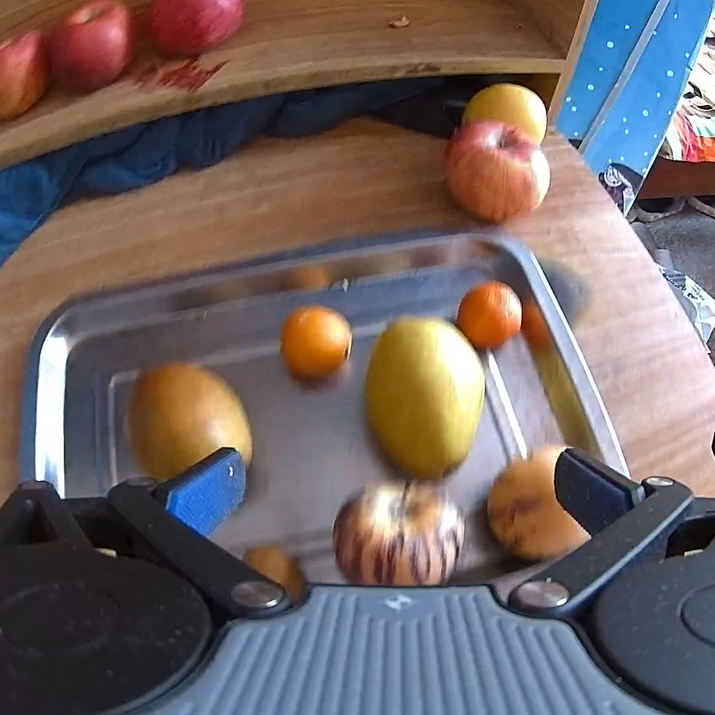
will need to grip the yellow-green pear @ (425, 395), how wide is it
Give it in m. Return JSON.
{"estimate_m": 0.052}

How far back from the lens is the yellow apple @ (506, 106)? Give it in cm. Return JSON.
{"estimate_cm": 30.5}

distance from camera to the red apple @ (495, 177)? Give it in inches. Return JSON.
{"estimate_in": 10.6}

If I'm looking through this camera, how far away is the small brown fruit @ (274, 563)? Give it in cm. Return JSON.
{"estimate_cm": 18.1}

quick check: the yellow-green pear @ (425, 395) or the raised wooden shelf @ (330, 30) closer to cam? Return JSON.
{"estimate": "yellow-green pear"}

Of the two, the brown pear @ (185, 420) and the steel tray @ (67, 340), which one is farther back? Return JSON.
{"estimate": "steel tray"}

